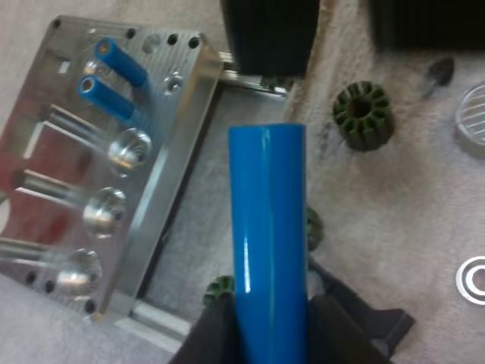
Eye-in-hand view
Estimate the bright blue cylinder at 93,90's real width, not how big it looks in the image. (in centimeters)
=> 1.7 centimetres
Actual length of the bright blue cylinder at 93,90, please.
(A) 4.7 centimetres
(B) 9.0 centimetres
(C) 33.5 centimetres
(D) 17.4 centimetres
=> (A) 4.7 centimetres
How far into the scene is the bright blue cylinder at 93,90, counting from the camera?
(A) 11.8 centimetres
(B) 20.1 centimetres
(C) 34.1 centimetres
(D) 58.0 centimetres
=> (C) 34.1 centimetres
